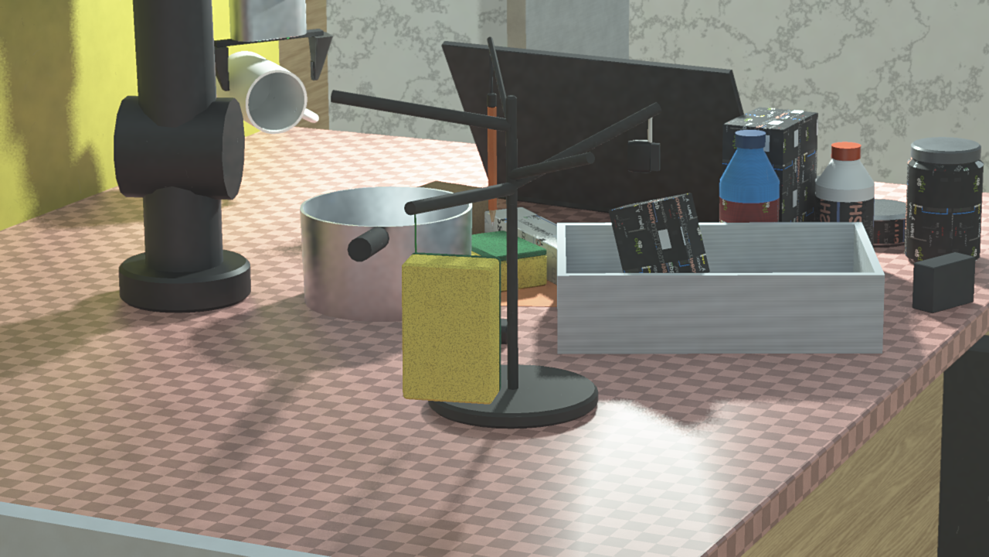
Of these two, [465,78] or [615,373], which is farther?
[465,78]

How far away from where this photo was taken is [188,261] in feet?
9.11

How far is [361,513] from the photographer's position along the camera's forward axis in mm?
2206

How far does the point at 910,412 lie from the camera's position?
18.082 ft

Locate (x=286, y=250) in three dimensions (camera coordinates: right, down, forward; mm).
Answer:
(-221, -30, 3000)

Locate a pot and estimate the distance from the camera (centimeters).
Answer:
(381, 273), 271.6 centimeters

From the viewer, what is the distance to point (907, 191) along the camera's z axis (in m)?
2.92

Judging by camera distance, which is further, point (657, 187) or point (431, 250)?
point (657, 187)

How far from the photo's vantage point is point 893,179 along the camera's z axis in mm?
5969

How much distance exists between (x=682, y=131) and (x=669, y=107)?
32 millimetres

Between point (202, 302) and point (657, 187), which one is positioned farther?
point (657, 187)

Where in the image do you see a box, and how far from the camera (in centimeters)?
(943, 282), 274.5 centimeters

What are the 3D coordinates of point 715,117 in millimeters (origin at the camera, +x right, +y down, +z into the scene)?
(232, -169, 2963)

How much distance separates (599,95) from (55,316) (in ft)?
2.11

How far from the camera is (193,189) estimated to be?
2.76 metres

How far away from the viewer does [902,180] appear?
235.32 inches

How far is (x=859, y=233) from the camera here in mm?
2744

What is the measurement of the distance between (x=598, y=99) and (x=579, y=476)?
0.82m

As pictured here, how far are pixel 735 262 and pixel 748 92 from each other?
3.05m
